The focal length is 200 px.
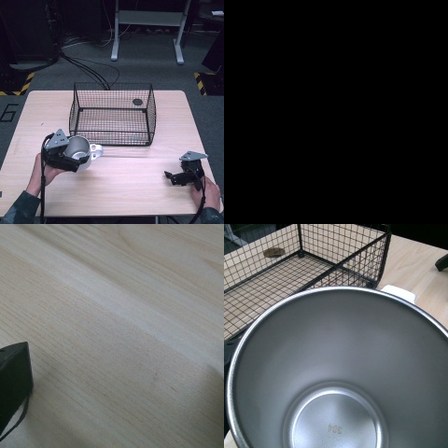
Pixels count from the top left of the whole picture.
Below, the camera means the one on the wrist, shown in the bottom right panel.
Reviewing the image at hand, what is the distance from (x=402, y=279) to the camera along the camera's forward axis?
402 millimetres

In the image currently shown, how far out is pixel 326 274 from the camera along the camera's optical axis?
0.23 meters

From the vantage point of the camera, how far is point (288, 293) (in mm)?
360

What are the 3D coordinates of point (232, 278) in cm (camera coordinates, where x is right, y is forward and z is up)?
(-20.5, 39.4, 11.4)

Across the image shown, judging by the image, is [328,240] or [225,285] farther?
[328,240]

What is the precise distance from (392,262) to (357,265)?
8.1cm

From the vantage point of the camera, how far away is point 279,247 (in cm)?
48.3

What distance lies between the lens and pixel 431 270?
0.42 meters

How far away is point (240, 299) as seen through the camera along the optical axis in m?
0.35

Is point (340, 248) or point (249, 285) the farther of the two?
point (340, 248)

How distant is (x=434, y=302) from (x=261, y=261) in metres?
0.36

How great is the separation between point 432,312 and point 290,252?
333 mm

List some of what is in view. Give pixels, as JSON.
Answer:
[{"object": "cup", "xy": [355, 373]}]

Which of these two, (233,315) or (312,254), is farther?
(312,254)

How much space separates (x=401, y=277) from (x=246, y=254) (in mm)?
349

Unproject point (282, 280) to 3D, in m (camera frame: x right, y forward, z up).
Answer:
(-0.104, 0.390, 0.108)

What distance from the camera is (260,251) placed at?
470mm

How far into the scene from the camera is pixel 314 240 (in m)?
0.51
